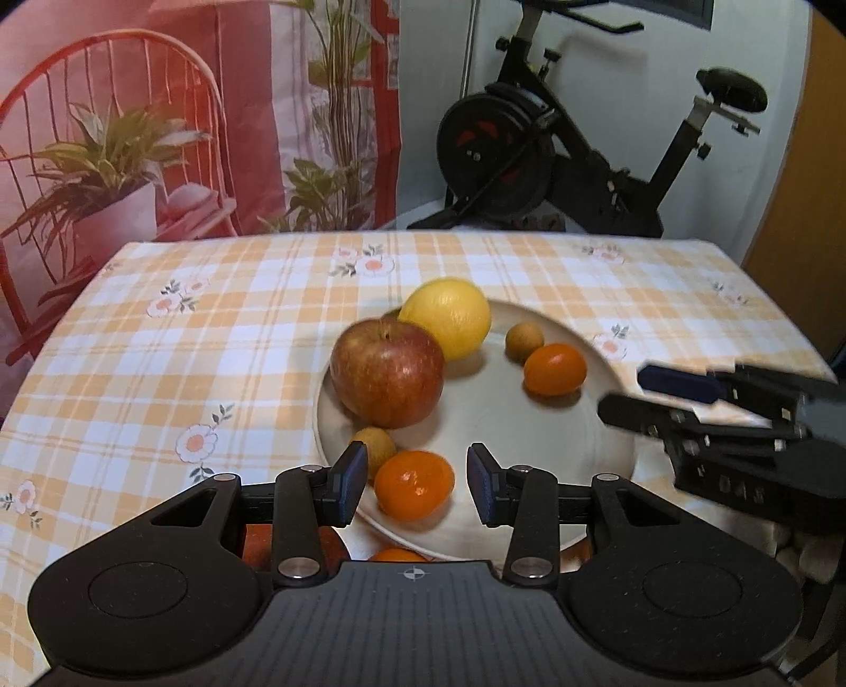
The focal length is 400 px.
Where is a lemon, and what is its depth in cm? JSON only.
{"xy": [447, 317], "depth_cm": 24.4}
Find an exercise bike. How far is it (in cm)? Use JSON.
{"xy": [555, 159], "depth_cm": 110.3}
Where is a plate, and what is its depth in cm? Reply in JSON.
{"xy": [592, 449], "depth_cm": 22.6}
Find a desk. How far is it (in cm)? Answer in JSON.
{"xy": [159, 370], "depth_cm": 26.9}
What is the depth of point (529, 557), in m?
0.06
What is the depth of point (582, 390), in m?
0.26
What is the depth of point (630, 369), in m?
0.28
